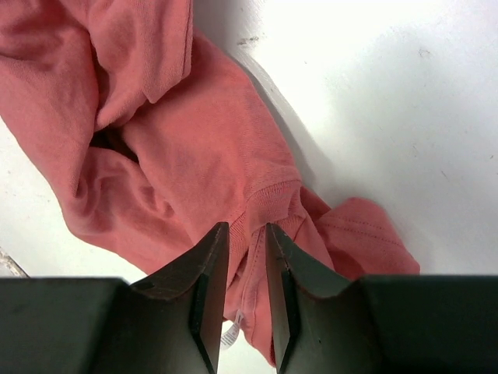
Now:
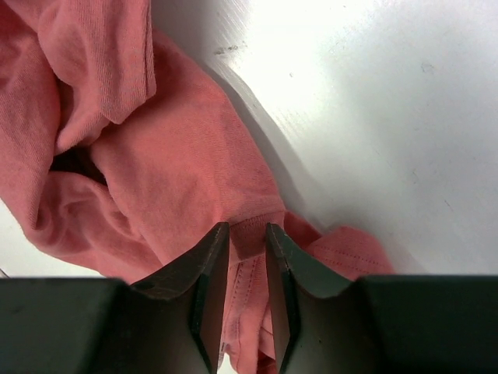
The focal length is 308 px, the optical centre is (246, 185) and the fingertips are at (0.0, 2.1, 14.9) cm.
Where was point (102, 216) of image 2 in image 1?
[130, 191]
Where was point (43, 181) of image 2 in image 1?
[85, 152]
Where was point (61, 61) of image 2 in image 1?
[108, 45]
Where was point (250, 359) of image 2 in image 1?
[266, 331]
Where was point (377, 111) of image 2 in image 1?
[381, 91]
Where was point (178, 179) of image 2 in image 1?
[203, 155]
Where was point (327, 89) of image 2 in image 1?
[337, 74]
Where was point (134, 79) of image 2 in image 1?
[174, 60]
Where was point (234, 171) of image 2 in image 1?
[256, 145]
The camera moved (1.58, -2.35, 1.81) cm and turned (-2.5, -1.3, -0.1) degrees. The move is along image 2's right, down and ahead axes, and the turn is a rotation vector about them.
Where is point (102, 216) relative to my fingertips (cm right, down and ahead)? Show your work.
Match in image 1: (130, 191)
Lens distortion: small
Without the rotation = (130, 191) rotated by (2.5, 1.3, 0.1) degrees = (138, 177)
Shift in y = 177 - 216 = -39 px
Pixels from centre = 177 - 185 = -8 px
Depth = (focal length * move down - pixels from centre * move ahead) / shift = (308 * (-2.35) - (-8) * 1.81) / (-39) = (-723.8 - (-14.48)) / (-39) = -709.32 / (-39) = 18.2 cm
Right of the camera = (x - centre x) * depth / focal length = (102 - 246) * 18.2 / 308 = -8.5 cm
Down from the camera = (y - centre y) * depth / focal length = (216 - 185) * 18.2 / 308 = 1.8 cm
Offset = (right, down, depth) - fingertips = (-8.5, 1.8, 18.2) - (0.0, 2.1, 14.9) = (-8.5, -0.3, 3.3) cm
Between the fingers? no
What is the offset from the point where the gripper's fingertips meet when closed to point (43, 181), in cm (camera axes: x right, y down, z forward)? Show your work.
Match in image 1: (85, 152)
Lens distortion: small
Without the rotation = (85, 152) rotated by (2.5, 1.3, 0.1) degrees = (93, 139)
Shift in x = 93 - 43 = 50 px
Pixels from centre = 93 - 246 = -153 px
Depth = (focal length * move right - pixels from centre * move ahead) / shift = (308 * 1.58 - (-153) * 1.81) / 50 = (486.64 - (-276.93)) / 50 = 763.57 / 50 = 15.3 cm
Right of the camera = (x - centre x) * depth / focal length = (43 - 246) * 15.3 / 308 = -10.1 cm
Down from the camera = (y - centre y) * depth / focal length = (181 - 185) * 15.3 / 308 = -0.2 cm
Offset = (right, down, depth) - fingertips = (-10.1, -0.2, 15.3) - (0.0, 2.1, 14.9) = (-10.1, -2.3, 0.4) cm
Between the fingers? no
